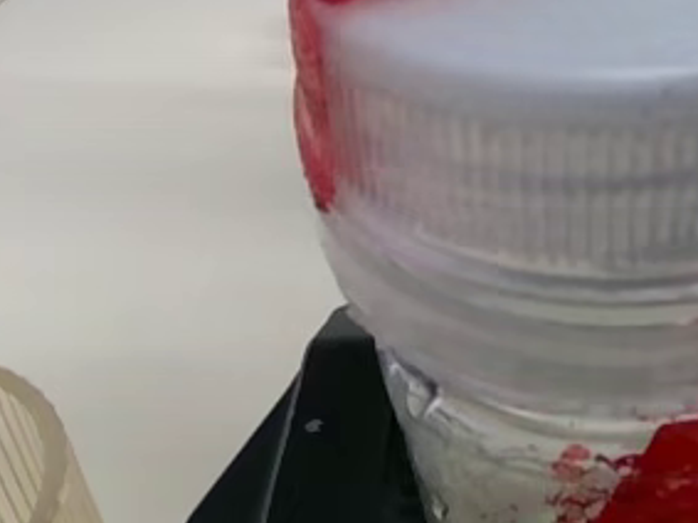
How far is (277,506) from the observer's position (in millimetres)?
63

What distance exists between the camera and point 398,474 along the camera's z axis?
66 millimetres

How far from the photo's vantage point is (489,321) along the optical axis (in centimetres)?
5.4

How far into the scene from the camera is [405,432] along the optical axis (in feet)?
0.218

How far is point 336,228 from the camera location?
59 mm

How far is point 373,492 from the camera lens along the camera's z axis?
62 mm

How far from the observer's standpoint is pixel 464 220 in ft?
0.170

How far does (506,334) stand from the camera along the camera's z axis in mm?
53

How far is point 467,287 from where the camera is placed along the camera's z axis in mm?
53
